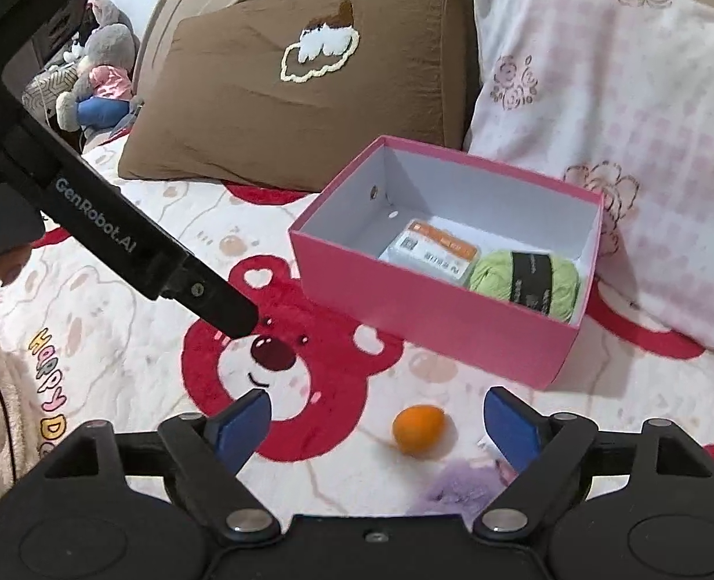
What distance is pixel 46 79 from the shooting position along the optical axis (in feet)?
3.265

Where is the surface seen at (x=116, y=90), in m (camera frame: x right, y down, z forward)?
(-0.717, -0.591, 1.043)

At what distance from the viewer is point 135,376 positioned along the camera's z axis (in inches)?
16.86

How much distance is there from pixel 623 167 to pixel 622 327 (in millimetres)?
184

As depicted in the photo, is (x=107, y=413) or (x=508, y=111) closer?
(x=107, y=413)

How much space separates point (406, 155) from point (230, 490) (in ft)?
1.688

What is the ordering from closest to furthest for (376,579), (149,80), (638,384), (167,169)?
(376,579) < (638,384) < (167,169) < (149,80)

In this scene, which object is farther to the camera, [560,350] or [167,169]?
[167,169]

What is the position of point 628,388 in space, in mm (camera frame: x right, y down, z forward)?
(277, 101, 373)

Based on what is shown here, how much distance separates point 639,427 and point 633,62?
1.267 feet

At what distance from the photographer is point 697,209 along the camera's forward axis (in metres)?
0.365

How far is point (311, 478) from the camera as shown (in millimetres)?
348

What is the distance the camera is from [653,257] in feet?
1.346

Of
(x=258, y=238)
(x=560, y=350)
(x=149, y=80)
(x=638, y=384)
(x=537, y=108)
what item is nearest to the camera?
(x=560, y=350)

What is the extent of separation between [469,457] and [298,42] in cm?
60.0

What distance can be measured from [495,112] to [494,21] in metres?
0.123

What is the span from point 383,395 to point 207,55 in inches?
26.56

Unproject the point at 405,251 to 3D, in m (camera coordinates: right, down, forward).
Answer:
(0.051, -0.041, 0.459)

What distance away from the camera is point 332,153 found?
1.933 ft

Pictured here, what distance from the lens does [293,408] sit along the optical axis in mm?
402

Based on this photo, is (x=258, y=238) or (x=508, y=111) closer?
(x=508, y=111)

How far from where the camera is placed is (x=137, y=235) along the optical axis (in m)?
0.127

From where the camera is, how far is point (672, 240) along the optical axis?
1.279 feet
